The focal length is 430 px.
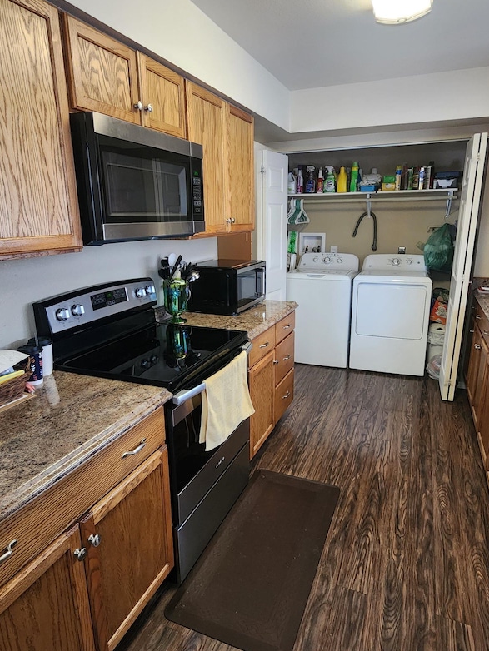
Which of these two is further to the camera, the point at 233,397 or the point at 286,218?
the point at 286,218

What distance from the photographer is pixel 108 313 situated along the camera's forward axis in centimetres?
199

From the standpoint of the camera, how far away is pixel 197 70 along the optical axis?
206 centimetres

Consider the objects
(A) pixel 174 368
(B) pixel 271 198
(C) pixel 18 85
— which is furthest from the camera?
(B) pixel 271 198

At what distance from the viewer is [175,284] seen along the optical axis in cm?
229

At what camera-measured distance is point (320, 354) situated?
4089 millimetres

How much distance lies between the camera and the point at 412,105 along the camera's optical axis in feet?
10.2

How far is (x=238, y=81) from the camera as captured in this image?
249 centimetres

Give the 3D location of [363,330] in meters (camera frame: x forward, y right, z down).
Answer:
(3.89, 1.08, 0.04)

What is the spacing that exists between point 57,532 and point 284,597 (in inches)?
39.9

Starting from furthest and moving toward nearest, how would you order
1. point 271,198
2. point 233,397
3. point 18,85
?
1. point 271,198
2. point 233,397
3. point 18,85

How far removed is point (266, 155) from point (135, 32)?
1.71 metres

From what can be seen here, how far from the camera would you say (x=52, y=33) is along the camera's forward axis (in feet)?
4.34

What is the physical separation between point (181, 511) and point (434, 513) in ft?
4.29

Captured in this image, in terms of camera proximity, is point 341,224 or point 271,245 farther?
point 341,224

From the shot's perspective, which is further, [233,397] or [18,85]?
[233,397]

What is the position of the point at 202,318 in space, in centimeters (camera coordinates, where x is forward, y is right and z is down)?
(244, -24, -4)

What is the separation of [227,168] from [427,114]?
1644 mm

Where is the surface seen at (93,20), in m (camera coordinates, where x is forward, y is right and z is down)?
(1.46, -0.51, -1.03)

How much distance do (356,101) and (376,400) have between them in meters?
2.28

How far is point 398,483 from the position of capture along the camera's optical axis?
2.36m

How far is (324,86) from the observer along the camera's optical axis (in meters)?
3.28

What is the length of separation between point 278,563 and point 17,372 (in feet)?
4.27
